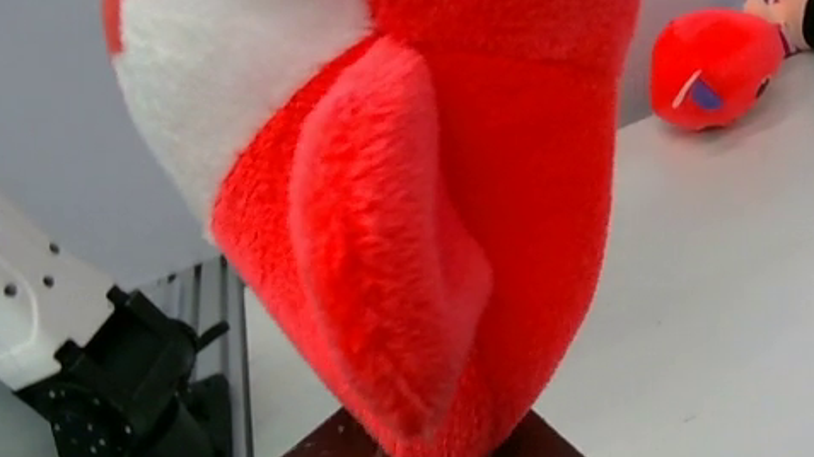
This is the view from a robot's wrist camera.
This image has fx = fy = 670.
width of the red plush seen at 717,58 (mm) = 111
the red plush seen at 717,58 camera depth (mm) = 575
